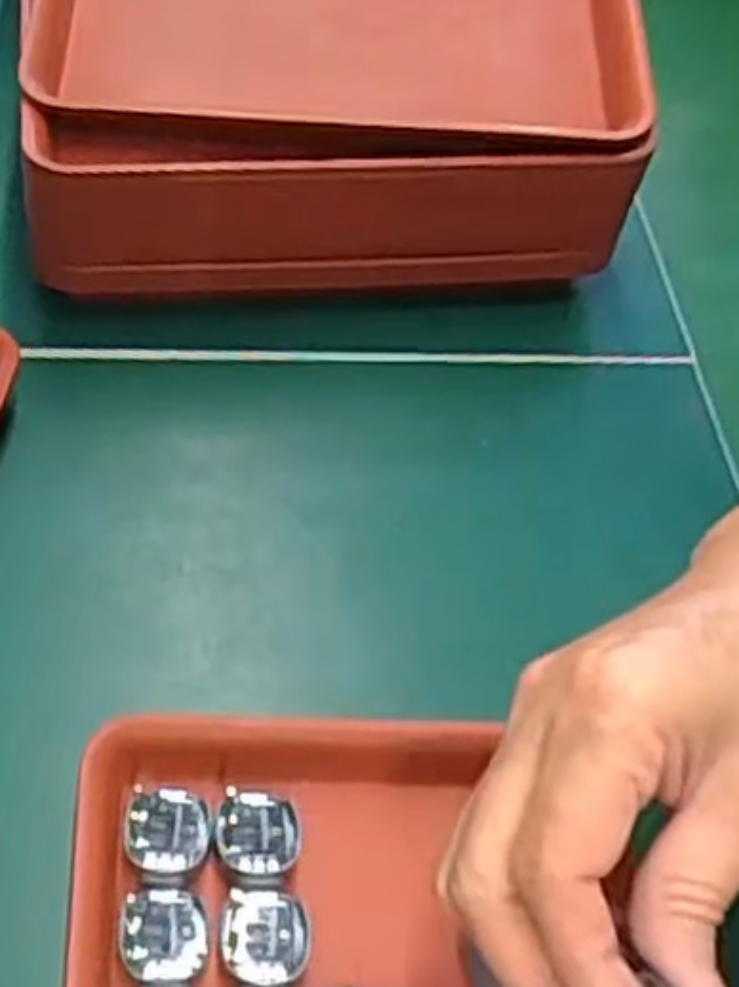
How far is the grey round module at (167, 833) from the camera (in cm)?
35.5
